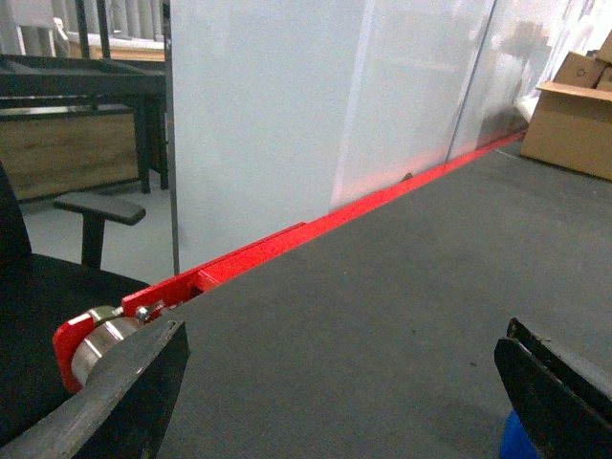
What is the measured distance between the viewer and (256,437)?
0.30m

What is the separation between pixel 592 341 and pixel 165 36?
1.06m

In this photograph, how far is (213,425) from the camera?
1.001 ft

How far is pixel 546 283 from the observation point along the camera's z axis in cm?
57.8

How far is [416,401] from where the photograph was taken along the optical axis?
13.81 inches

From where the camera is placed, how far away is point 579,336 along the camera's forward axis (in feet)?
1.55

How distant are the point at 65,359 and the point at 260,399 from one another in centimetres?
17.8

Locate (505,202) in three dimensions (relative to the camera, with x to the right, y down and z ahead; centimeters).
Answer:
(45.3, -8.7, 88.7)

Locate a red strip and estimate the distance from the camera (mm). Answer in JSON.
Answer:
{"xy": [316, 228], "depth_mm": 647}

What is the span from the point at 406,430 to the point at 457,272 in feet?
1.02

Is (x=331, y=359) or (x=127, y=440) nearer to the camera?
(x=127, y=440)

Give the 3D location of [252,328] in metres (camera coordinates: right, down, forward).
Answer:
(-0.065, 0.097, 0.412)

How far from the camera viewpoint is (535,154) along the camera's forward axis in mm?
1304

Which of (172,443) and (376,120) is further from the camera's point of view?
(376,120)

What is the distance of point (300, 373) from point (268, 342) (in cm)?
5.2

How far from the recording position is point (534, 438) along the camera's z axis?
8.9 cm

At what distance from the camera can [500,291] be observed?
21.33 inches
